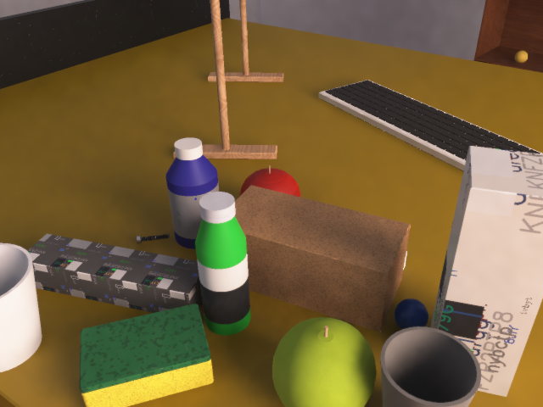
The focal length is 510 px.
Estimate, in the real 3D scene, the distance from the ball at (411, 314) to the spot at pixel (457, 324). 3.0 in
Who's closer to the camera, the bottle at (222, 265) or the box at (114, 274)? the bottle
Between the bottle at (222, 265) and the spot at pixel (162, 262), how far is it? 4.3 in
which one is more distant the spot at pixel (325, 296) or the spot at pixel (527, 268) the spot at pixel (325, 296)
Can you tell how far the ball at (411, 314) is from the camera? 18.6 in
